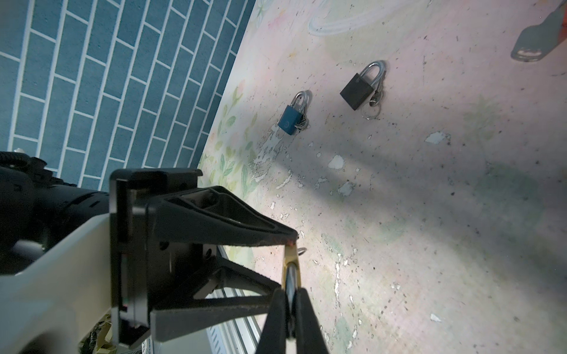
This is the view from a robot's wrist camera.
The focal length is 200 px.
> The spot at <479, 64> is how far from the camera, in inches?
6.4 in
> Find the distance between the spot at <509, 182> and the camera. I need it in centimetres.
13.8 cm
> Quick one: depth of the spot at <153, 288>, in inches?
4.4 in
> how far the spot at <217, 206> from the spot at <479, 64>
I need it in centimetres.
23.5 cm
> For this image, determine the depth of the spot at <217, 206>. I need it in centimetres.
14.5 cm
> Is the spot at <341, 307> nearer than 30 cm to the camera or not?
yep
